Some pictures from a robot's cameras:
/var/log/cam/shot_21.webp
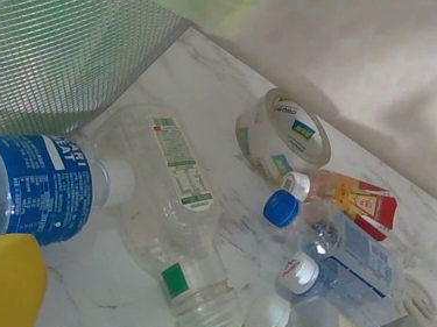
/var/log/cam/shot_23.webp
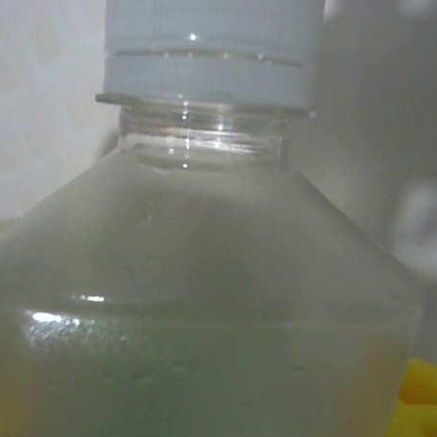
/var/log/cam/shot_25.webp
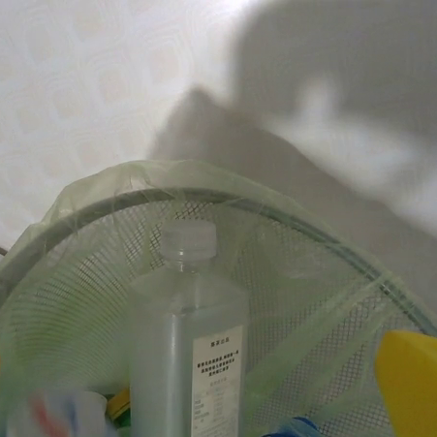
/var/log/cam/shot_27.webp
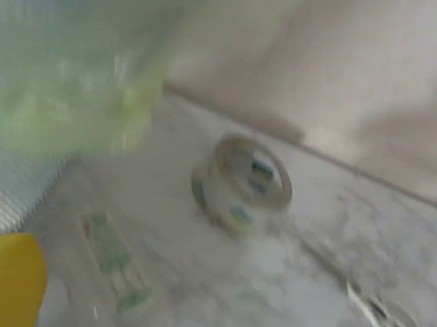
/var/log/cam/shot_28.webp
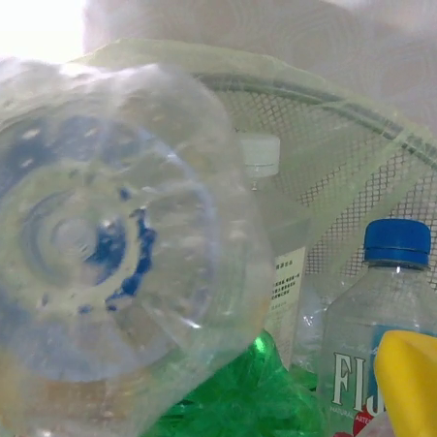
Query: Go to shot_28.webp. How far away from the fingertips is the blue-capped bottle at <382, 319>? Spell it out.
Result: fourteen centimetres
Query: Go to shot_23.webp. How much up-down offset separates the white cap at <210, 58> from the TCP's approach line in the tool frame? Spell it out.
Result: up: seven centimetres
